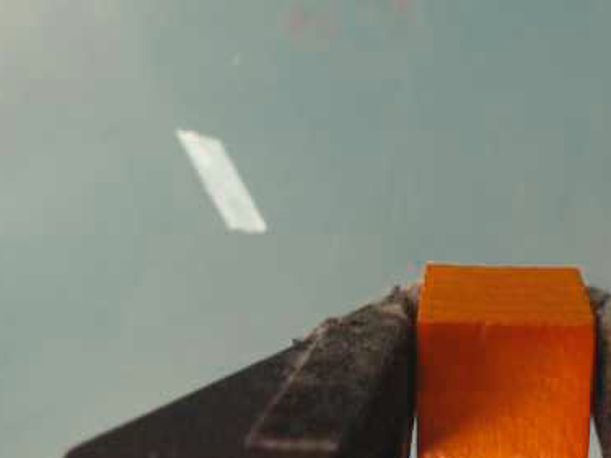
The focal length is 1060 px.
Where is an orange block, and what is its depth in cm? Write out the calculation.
Position in the image: (504, 333)
Edge pixels: (418, 372), (592, 377)
Apparent span = √((592 − 418)² + (377 − 372)²) = 174 px
True span ≈ 2.1 cm
Depth = focal length × true span ÷ apparent span = 1060 × 2.1 ÷ 174 = 12.8 cm
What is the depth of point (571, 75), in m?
0.304
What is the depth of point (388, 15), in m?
0.299
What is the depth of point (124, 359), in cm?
33.4
